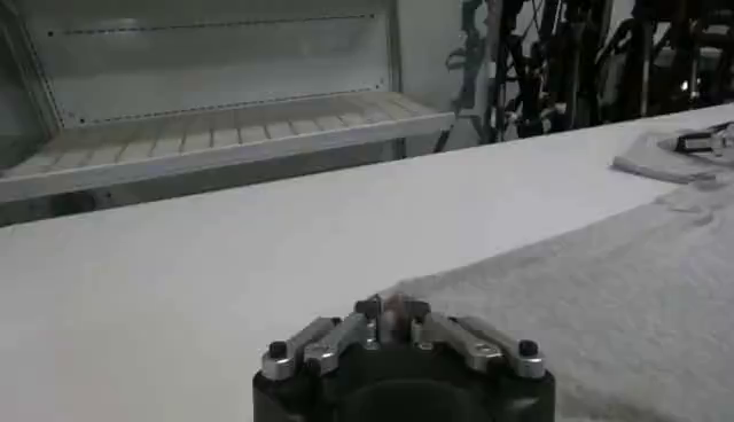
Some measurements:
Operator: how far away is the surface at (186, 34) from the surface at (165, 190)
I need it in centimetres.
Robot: Approx. 41.5 cm
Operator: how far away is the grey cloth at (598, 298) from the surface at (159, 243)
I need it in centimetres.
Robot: Approx. 33.2 cm
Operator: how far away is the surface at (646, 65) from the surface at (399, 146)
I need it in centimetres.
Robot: Approx. 80.3 cm
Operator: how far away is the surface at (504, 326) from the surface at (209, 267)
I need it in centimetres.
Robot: Approx. 21.1 cm
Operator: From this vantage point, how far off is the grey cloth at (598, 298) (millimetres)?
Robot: Approx. 233 mm
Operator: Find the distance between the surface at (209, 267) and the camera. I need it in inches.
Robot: Approx. 11.2 in
